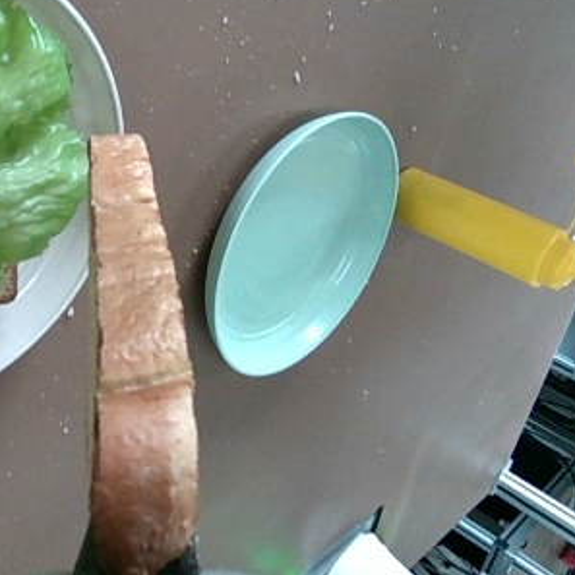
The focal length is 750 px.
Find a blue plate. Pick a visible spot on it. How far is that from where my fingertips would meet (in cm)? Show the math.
Where the fingertips would meet: at (143, 541), depth ≈ 16.4 cm
Blue plate: at (306, 221), depth ≈ 54.9 cm
Ahead = object depth - fingertip depth = 54.9 - 16.4 = 38.5 cm
Right of the fingertips ≈ 9.5 cm
Down from the fingertips ≈ -8.9 cm
Total distance = √(ahead² + right² + down²) = √(38.5² + 9.5² + (-8.9)²) = 40.6 cm
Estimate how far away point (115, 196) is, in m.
0.170
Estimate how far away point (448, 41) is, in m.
0.605
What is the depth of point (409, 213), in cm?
64.0
